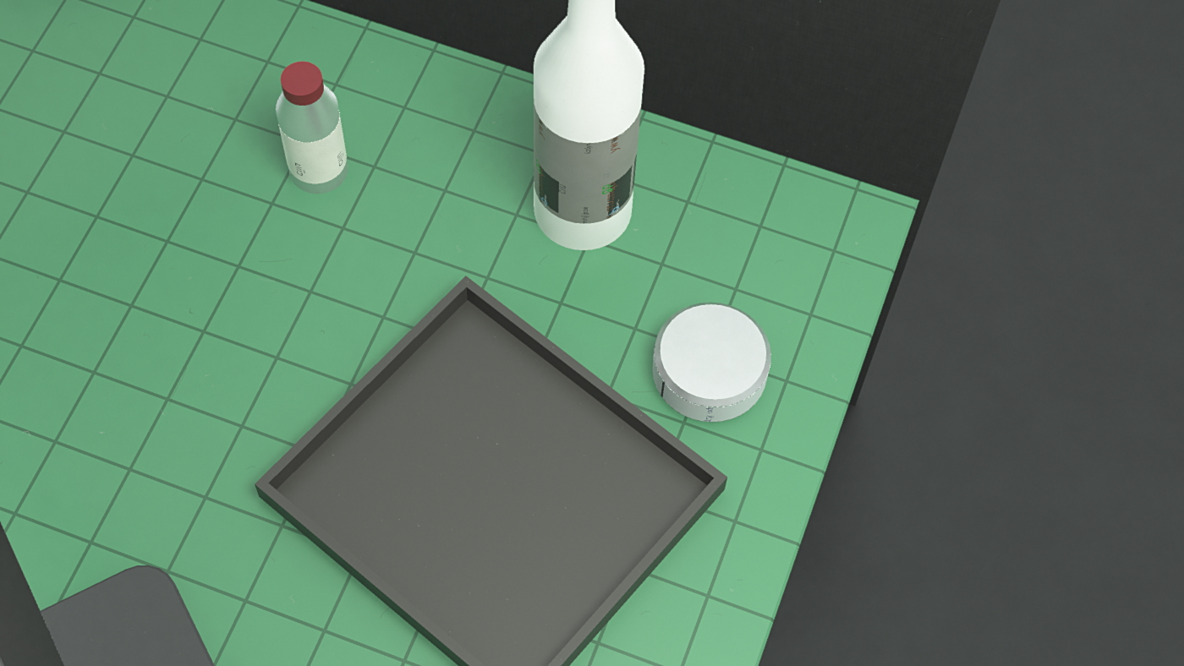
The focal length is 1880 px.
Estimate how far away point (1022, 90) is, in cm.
262.1
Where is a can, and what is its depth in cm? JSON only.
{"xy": [711, 362], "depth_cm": 135.5}
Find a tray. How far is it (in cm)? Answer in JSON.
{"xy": [491, 488], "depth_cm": 134.0}
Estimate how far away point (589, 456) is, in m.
1.354
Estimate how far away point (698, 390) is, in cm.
134.5
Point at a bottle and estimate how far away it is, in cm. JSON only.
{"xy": [310, 129], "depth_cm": 137.5}
